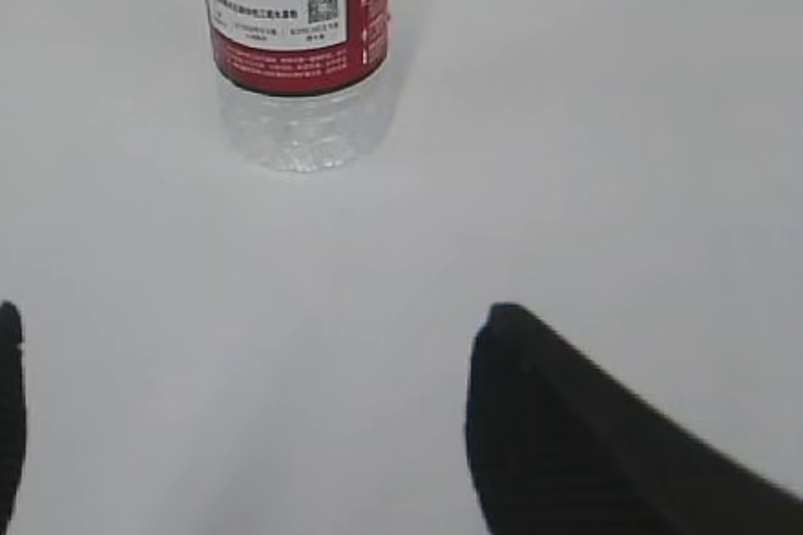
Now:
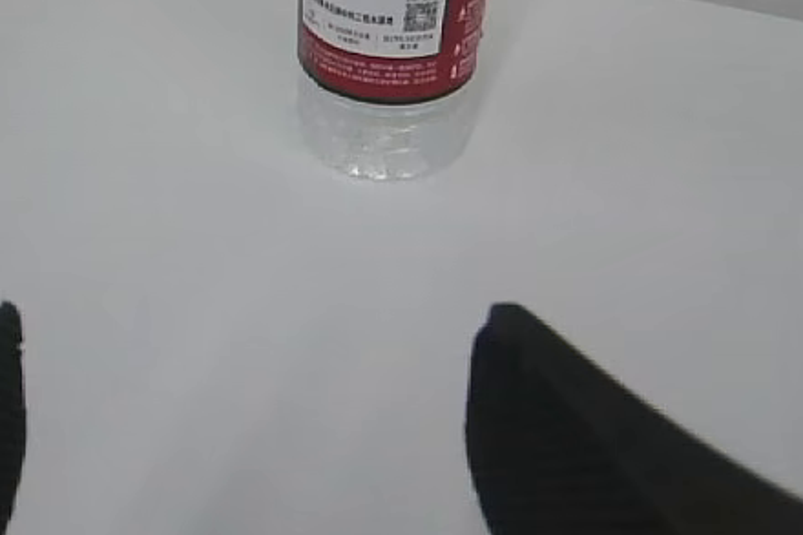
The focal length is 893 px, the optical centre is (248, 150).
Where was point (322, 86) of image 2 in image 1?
[238, 86]
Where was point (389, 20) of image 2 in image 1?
[293, 14]
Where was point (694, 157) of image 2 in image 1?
[612, 114]
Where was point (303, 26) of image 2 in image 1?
[213, 28]
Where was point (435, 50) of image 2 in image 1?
[342, 38]
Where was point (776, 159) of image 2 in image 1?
[691, 106]
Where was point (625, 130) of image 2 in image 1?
[544, 95]
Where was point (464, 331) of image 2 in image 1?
[399, 311]
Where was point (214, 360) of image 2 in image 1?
[154, 370]
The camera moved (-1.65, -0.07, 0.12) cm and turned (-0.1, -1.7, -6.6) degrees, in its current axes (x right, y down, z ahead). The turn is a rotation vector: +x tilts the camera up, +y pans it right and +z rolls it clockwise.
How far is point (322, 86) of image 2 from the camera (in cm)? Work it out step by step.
Same point in image 1: (238, 86)
Lens distortion: small
With the camera's turn undone = (238, 86) rotated by (0.1, 1.7, 6.6) degrees = (272, 85)
Shift in x = 272 - 322 = -50 px
Pixels from centre = 272 - 248 = 24 px
Depth = (focal length × move right - pixels from centre × move ahead) / shift = (893 × (-1.65) - 24 × 0.12) / (-50) = (-1473.45 - 2.88) / (-50) = -1476.33 / (-50) = 29.5 cm
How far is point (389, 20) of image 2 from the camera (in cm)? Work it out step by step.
Same point in image 1: (293, 14)
Lens distortion: small
With the camera's turn undone = (293, 14) rotated by (0.1, 1.7, 6.6) degrees = (335, 20)
Shift in x = 335 - 389 = -54 px
Pixels from centre = 335 - 248 = 87 px
Depth = (focal length × move right - pixels from centre × move ahead) / shift = (893 × (-1.65) - 87 × 0.12) / (-54) = (-1473.45 - 10.44) / (-54) = -1483.89 / (-54) = 27.5 cm
